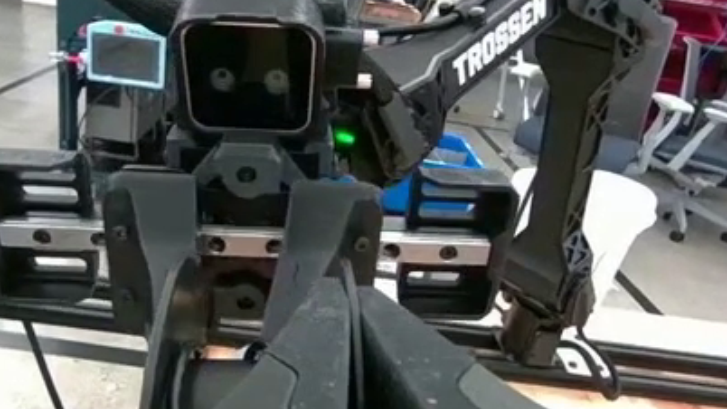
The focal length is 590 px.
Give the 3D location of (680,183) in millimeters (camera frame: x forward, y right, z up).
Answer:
(3534, 1782, 117)

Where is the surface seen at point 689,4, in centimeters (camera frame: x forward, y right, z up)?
(402.6, 208.6, 129.1)

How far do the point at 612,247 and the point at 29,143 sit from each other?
8.737 feet

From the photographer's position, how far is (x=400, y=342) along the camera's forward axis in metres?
0.08

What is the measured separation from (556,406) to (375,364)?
0.61m

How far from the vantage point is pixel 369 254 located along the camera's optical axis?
7.29 inches

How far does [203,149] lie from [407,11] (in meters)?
2.18

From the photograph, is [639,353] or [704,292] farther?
[704,292]

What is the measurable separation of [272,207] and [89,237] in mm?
64

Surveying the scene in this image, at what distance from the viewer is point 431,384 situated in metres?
0.07

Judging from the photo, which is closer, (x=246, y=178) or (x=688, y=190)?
(x=246, y=178)

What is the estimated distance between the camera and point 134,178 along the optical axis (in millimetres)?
172

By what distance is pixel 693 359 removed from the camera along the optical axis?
735mm

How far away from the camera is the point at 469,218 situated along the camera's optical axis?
0.698 feet

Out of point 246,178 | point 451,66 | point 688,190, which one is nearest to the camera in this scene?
point 246,178

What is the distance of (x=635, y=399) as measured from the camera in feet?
2.19

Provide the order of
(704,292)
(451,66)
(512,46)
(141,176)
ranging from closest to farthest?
(141,176) < (451,66) < (512,46) < (704,292)

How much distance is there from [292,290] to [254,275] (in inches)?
1.54

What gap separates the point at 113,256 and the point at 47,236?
0.101 feet

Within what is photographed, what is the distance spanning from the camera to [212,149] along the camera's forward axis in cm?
19.8

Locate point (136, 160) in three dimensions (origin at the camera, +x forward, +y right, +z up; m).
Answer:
(2.524, -1.022, 0.199)

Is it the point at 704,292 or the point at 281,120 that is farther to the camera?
the point at 704,292

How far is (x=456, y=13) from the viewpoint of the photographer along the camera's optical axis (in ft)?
1.25
